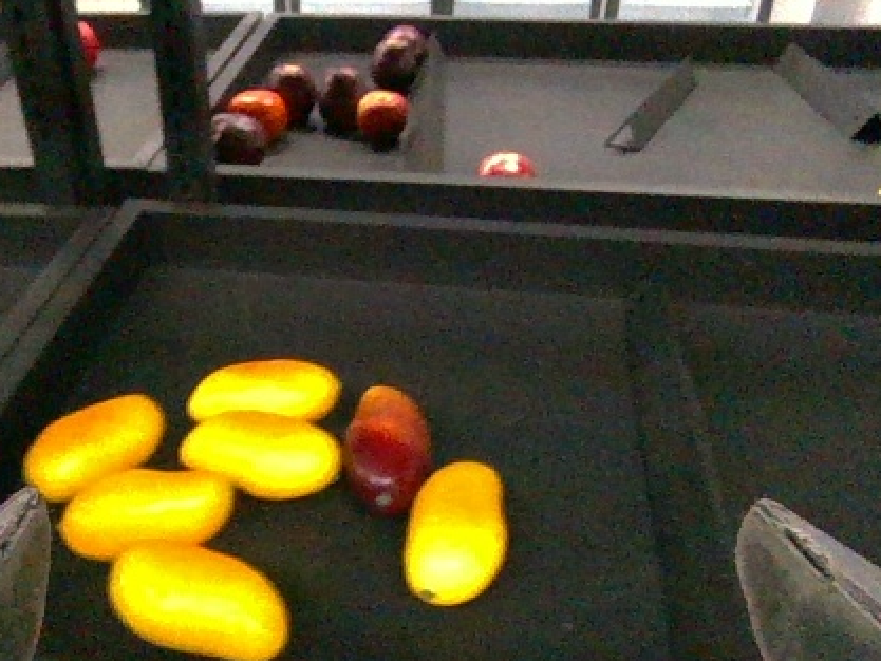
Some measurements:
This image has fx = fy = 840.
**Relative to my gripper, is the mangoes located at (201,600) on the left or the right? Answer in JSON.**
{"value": "left"}

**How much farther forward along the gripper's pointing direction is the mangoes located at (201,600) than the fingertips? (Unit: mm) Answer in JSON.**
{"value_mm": 291}

